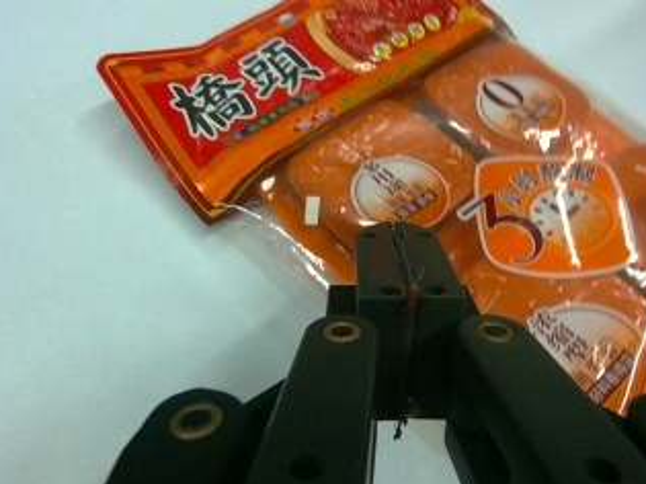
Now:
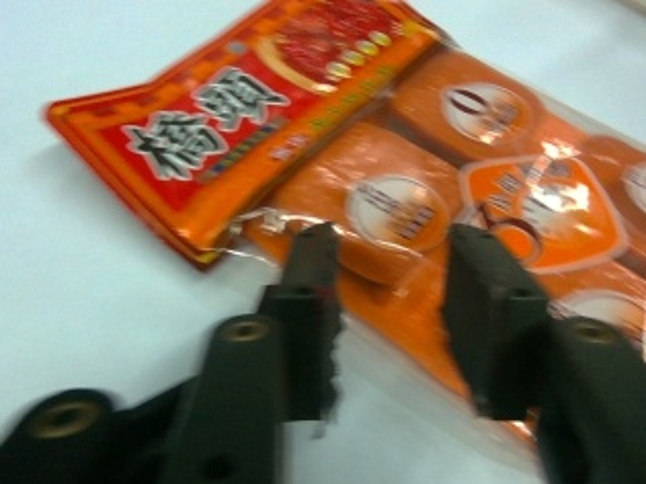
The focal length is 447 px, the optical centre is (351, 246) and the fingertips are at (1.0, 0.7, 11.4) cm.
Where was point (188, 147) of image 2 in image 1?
[221, 109]
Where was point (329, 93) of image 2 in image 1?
[365, 71]
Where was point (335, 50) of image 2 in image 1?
[381, 30]
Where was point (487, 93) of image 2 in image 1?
[527, 87]
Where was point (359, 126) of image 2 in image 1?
[386, 104]
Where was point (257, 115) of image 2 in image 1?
[290, 86]
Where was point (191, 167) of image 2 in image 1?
[220, 128]
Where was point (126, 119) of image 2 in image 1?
[170, 77]
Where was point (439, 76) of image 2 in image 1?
[481, 65]
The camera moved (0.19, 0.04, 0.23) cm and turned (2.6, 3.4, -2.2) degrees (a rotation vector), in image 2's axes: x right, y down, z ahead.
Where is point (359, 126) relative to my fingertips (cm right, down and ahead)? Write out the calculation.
Same point in image 1: (386, 104)
Lens distortion: small
With the camera's turn undone = (386, 104) rotated by (-2.6, -3.4, 2.2) degrees = (364, 127)
Disparity in x = 364 - 359 = 5 px, too small to triangulate
Depth by eye ~ 18.7 cm
Right of the camera = (x - centre x) * depth / focal length = (359 - 351) * 18.7 / 447 = 0.3 cm
Down from the camera = (y - centre y) * depth / focal length = (126 - 246) * 18.7 / 447 = -5.0 cm
Offset = (right, down, depth) - fingertips = (0.3, -5.0, 18.7) - (1.0, 0.7, 11.4) = (-0.7, -5.7, 7.3) cm
Between the fingers? no
